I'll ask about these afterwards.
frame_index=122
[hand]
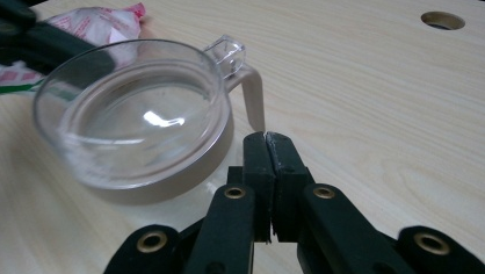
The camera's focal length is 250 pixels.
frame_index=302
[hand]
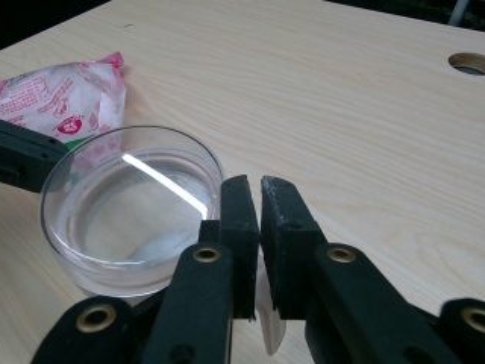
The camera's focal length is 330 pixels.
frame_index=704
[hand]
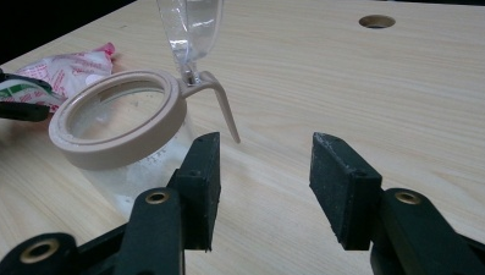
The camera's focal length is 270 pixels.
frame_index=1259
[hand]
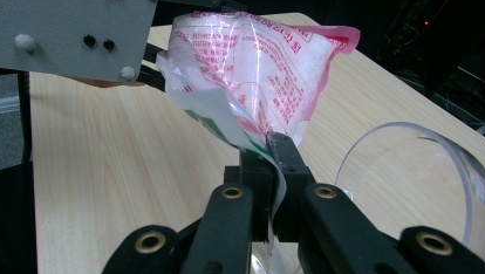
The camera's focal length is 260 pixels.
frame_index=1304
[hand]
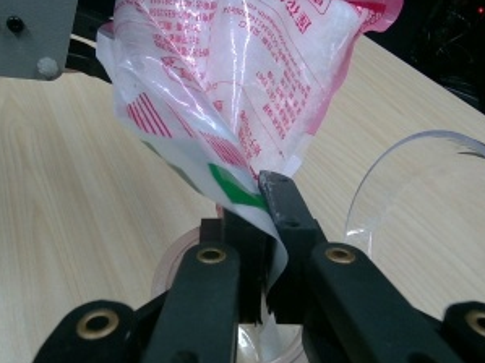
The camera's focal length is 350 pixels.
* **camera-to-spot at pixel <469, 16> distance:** 167.4 cm
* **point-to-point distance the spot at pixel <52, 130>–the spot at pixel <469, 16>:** 195.6 cm
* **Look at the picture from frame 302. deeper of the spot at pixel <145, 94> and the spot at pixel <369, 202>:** the spot at pixel <145, 94>
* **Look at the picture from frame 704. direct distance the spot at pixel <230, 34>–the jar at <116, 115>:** 28.7 cm
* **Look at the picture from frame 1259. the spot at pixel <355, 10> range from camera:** 139.7 cm
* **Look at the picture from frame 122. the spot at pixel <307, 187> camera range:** 7.4 cm
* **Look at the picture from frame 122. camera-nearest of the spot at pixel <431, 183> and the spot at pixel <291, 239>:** the spot at pixel <291, 239>
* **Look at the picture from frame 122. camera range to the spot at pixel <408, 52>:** 28.3 cm
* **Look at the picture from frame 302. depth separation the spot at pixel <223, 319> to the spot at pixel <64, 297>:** 15.9 cm
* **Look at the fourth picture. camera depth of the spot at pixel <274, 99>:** 13.2 cm
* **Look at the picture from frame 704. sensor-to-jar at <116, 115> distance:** 18.5 cm
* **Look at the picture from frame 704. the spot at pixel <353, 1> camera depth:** 44.7 cm
